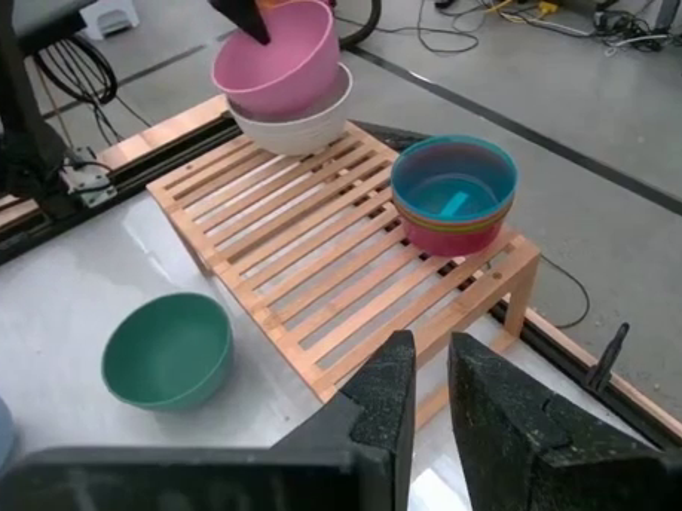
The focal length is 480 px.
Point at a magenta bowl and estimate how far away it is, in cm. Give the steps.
Position in the image: (439, 244)
Endpoints: (407, 237), (492, 239)
Apparent size = sqrt((492 - 407)**2 + (239 - 237)**2) = 85 px
Real size ~ 8.3 cm
Distance from the camera = focal length * real size / apparent size = 480 * 8.3 / 85 = 46.9 cm
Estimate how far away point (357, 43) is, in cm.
304.8
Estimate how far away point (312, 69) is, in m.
0.500
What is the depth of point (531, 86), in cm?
253.5
